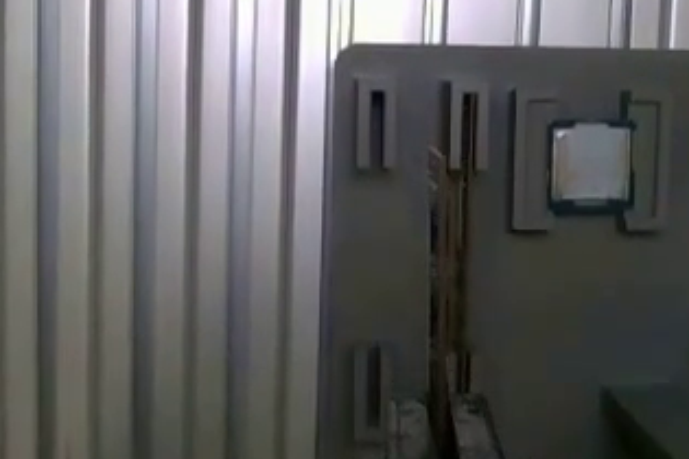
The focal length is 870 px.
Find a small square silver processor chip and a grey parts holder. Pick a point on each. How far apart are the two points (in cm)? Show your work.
Small square silver processor chip: at (587, 149), depth ≈ 34.6 cm
Grey parts holder: at (587, 302), depth ≈ 36.4 cm
Offset across the image ≈ 6.4 cm
Depth offset = 36.4 − 34.6 = 1.8 cm
Distance = √(offset across the image² + depth offset²) = √(6.4² + 1.8²) = 6.6 cm
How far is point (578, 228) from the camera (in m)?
0.361
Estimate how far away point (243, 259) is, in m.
0.362
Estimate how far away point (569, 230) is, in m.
0.361
